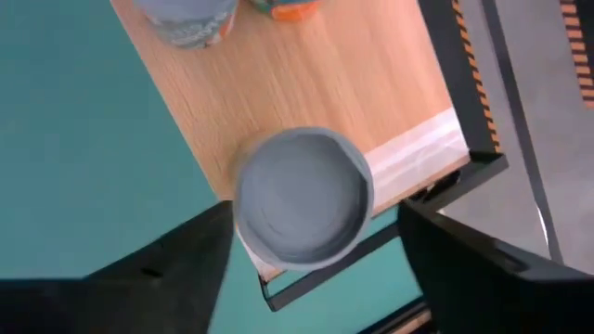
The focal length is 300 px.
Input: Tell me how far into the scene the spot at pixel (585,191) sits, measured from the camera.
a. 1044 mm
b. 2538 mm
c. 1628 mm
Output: c
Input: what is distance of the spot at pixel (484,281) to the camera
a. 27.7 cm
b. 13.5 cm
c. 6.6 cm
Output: c
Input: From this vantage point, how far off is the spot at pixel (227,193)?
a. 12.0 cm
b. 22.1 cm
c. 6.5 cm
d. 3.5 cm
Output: b
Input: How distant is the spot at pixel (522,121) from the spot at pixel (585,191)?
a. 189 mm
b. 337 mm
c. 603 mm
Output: c
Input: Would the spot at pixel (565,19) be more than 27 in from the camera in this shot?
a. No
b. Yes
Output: b
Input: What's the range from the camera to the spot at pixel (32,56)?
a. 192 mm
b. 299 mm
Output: b
